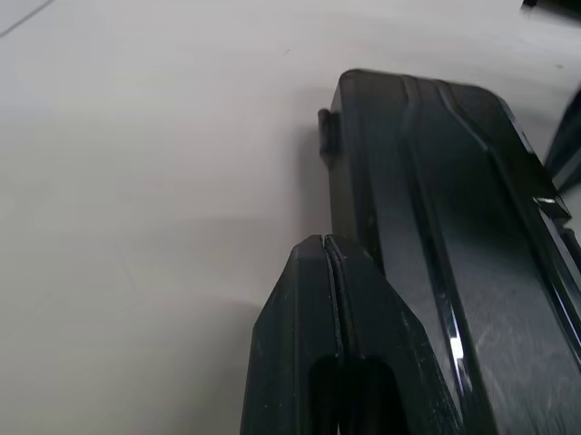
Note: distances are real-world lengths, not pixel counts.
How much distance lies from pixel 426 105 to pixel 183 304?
0.390 feet

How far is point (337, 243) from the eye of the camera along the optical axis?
0.286 ft

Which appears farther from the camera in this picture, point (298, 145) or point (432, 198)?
point (298, 145)

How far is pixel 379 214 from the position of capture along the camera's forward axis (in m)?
0.106

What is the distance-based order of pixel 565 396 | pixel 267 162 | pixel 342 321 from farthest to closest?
pixel 267 162, pixel 565 396, pixel 342 321

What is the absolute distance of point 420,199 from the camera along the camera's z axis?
0.111m

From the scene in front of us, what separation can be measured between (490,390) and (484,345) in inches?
0.39

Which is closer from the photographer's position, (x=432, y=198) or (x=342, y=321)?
(x=342, y=321)

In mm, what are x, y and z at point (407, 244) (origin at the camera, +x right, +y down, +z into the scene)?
(33, 7, 101)

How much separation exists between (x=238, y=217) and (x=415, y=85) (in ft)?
0.312

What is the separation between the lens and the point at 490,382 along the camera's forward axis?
8.0 centimetres

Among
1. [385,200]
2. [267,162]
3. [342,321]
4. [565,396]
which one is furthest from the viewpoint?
[267,162]

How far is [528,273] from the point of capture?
0.329 feet

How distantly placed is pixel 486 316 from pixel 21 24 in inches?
9.47

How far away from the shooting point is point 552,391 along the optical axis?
8.1 cm

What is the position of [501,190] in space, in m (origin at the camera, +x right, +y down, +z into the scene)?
(0.072, -0.010, 0.120)

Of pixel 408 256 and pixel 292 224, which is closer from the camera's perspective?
pixel 408 256

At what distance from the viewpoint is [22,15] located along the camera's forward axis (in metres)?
0.183

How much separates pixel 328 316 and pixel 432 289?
0.145ft

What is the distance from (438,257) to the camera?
99 mm

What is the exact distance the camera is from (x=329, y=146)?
14.2cm

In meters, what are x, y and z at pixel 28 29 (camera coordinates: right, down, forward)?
(-0.131, -0.096, 0.177)

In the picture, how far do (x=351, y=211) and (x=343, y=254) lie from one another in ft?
0.114
